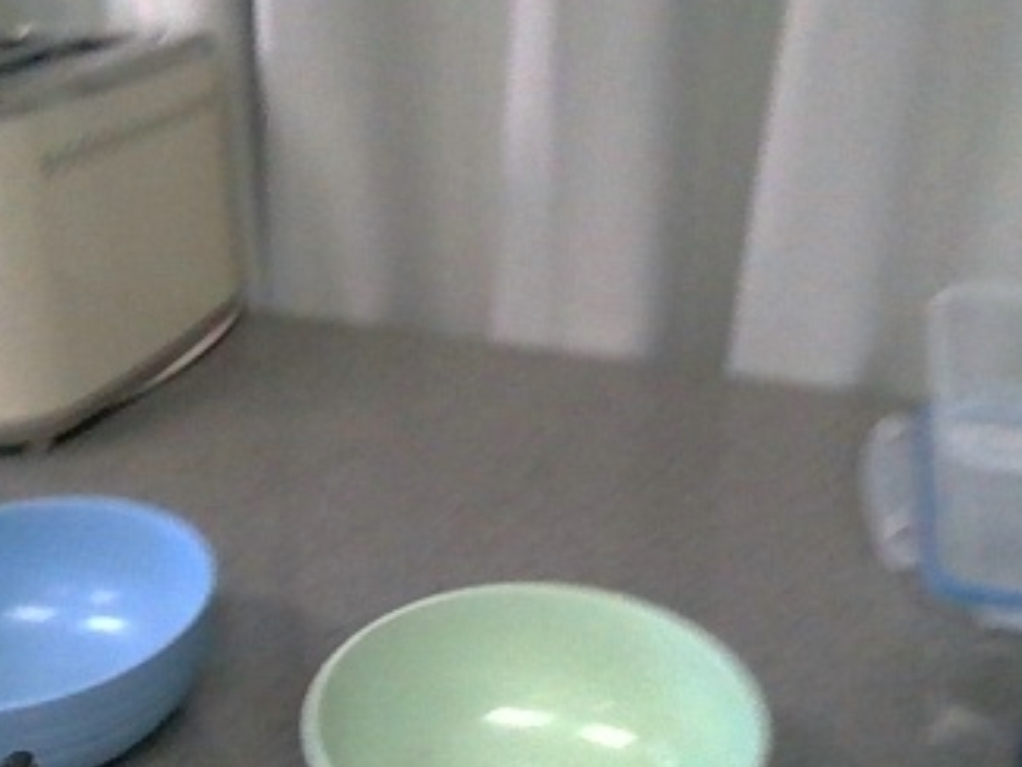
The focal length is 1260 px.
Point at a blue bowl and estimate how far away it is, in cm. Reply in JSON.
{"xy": [17, 636], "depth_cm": 48.4}
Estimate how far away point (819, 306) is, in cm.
69.5
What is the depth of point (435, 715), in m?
0.421
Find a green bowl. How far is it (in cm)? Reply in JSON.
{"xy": [533, 755], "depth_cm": 42.4}
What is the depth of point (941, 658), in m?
0.483
